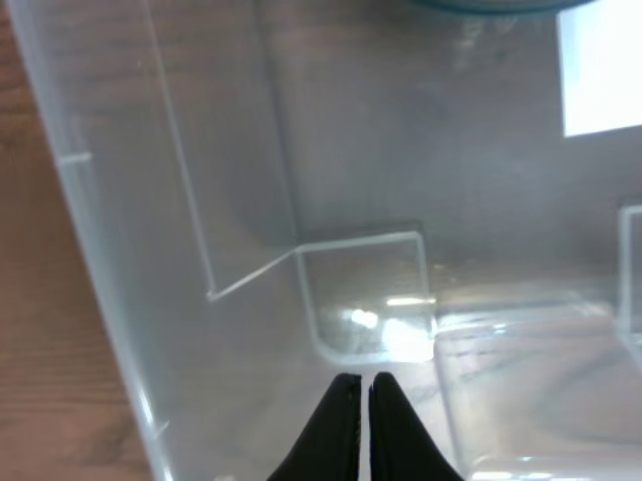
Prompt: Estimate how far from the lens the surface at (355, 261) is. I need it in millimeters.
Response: 244 mm

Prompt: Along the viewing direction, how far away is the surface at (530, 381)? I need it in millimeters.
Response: 242 mm

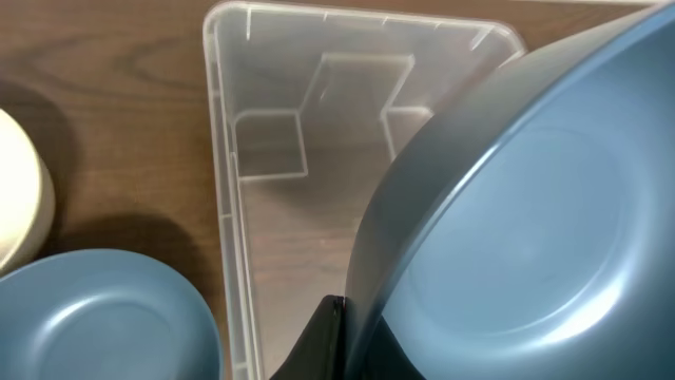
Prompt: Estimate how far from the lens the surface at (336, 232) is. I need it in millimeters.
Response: 349 mm

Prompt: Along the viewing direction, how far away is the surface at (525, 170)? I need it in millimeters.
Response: 115 mm

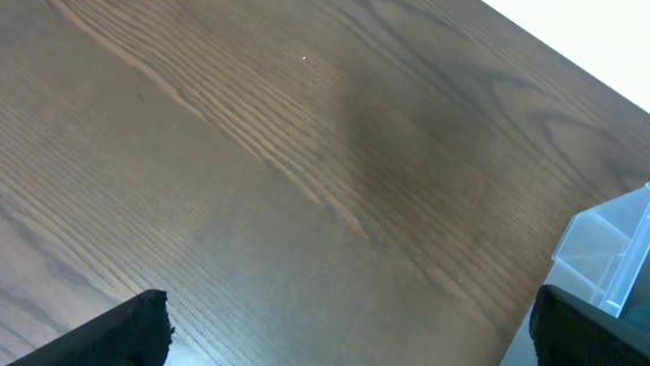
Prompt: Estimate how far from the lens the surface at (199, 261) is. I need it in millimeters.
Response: 381 mm

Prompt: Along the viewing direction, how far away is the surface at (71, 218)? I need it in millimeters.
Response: 382 mm

